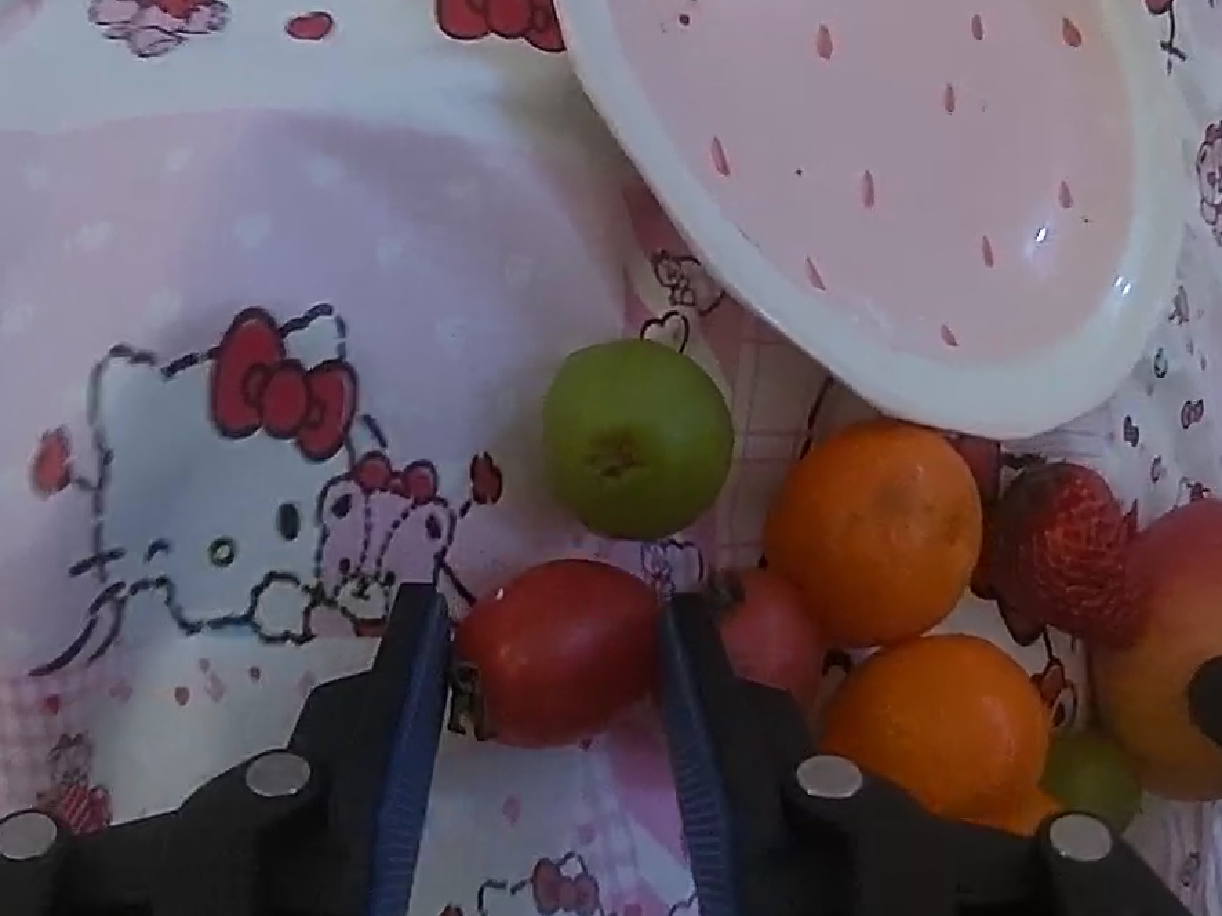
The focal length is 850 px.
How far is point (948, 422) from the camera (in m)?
0.152
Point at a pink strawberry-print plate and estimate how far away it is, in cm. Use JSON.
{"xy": [854, 22], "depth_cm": 18.3}
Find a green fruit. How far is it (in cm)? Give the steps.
Location: (639, 433)
Endpoints: (637, 340), (637, 540)
Span in pixels = 540 - 340 = 200 px
Real span ~ 3.0 cm
Depth = focal length * real span / span in pixels = 850 * 3.0 / 200 = 12.8 cm
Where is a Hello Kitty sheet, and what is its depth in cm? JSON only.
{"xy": [33, 197], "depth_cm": 10.8}
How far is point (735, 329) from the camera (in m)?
0.158
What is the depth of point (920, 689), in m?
0.130
